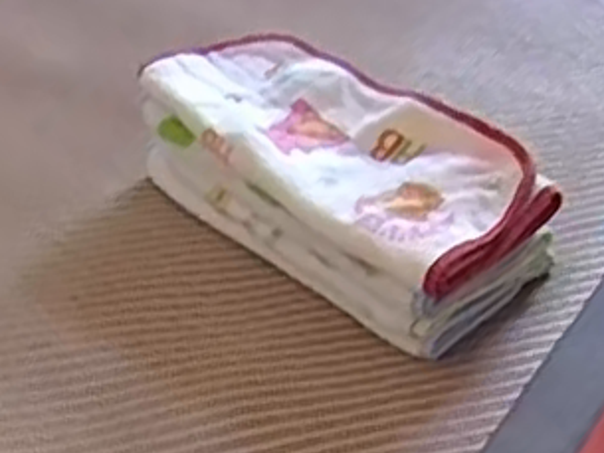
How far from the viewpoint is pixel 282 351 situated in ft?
2.119

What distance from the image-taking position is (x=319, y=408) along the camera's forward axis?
60.8cm

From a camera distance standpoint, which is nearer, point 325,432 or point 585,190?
point 325,432

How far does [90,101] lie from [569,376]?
16.51 inches

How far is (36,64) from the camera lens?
912mm

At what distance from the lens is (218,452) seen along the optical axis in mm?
594

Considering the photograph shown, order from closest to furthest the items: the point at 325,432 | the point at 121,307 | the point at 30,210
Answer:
1. the point at 325,432
2. the point at 121,307
3. the point at 30,210

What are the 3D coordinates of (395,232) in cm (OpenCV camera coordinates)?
(4.8, 0.3, 61.2)

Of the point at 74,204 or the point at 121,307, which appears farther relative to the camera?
the point at 74,204

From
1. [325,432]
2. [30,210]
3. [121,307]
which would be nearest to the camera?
[325,432]

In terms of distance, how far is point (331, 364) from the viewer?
0.633 m

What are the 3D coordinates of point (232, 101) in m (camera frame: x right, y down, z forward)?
(-0.042, -0.075, 0.725)

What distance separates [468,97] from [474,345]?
0.862ft

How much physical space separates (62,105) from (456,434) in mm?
414

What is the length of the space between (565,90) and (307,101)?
216mm

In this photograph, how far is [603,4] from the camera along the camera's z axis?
2.998 ft

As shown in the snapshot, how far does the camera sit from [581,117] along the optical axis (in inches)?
31.69

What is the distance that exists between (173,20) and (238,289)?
329 millimetres

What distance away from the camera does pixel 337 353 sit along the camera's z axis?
64.1 centimetres

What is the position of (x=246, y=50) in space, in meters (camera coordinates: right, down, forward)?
(-0.035, -0.112, 0.763)

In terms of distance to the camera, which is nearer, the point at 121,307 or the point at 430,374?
the point at 430,374

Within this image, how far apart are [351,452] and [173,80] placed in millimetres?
264

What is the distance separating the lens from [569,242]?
69.2cm
